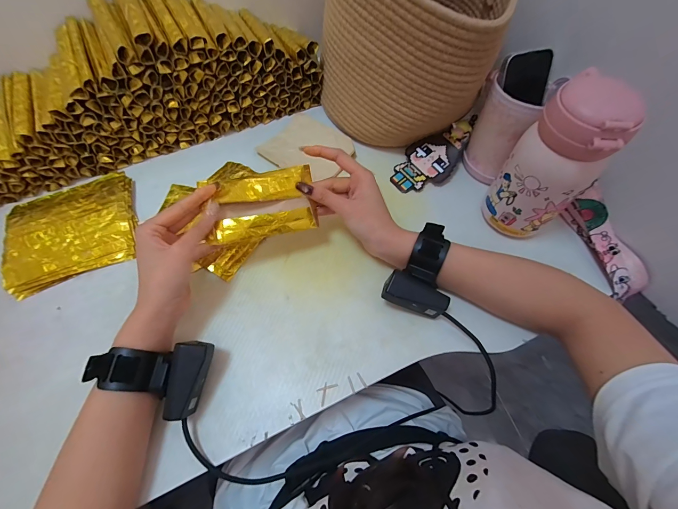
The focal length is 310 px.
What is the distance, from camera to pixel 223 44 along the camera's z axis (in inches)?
16.02

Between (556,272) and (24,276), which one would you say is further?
(24,276)

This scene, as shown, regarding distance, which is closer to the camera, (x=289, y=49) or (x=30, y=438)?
(x=30, y=438)

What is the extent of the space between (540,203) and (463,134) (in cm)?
15.4

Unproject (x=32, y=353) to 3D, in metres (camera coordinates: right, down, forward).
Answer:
(-0.344, 0.111, 0.346)

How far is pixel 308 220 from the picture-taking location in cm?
36.4

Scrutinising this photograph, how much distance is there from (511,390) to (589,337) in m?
0.880

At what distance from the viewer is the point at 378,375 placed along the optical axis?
336 millimetres

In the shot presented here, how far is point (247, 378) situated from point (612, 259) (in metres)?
0.458

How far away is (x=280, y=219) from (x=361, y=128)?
213 millimetres

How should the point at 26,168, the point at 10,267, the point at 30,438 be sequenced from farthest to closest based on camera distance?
1. the point at 26,168
2. the point at 10,267
3. the point at 30,438

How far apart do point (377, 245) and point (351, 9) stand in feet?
0.971

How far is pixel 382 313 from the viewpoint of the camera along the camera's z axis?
1.189 ft

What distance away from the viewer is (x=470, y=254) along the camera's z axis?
336 millimetres

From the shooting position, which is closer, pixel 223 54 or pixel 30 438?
pixel 30 438

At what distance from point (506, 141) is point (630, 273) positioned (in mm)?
223

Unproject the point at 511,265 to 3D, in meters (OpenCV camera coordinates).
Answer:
(0.182, 0.011, 0.324)

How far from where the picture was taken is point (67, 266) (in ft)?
1.271

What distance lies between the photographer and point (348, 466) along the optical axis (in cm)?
33.7

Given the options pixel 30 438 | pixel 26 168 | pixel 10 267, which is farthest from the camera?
pixel 26 168

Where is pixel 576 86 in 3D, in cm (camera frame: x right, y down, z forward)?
(21.4, -15.1, 27.8)

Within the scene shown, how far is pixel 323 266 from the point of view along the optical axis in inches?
15.55

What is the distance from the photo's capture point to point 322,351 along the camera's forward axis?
0.347 m
